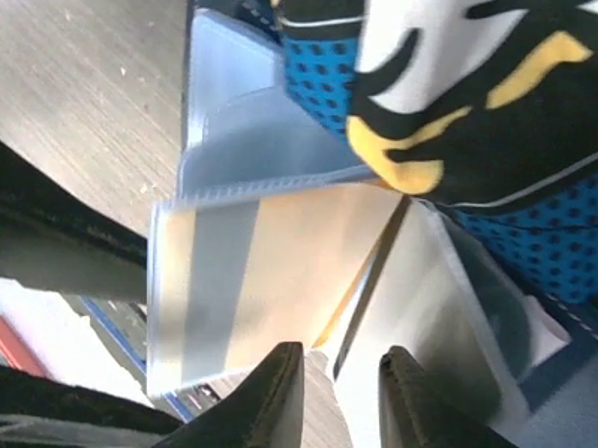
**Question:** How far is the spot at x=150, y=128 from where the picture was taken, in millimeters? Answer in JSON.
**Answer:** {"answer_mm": 247}

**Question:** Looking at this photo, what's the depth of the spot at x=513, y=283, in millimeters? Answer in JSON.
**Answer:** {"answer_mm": 134}

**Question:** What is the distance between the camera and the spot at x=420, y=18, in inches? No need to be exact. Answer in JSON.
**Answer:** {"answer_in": 4}

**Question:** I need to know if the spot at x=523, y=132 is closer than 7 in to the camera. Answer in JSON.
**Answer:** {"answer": true}

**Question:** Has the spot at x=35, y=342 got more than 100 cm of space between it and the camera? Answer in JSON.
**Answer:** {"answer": false}

